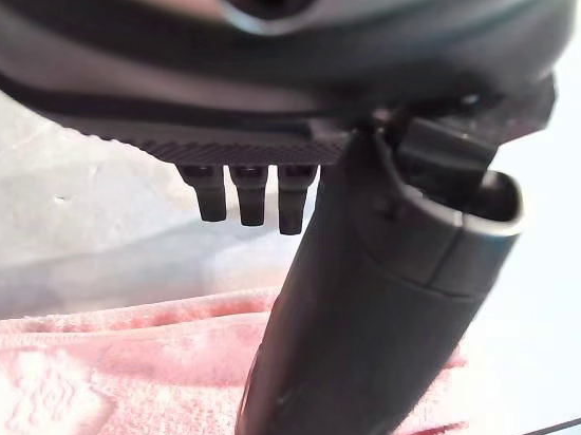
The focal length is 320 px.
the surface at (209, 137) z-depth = 2.5in.
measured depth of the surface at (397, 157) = 2.0in.
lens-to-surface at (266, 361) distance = 2.9in.
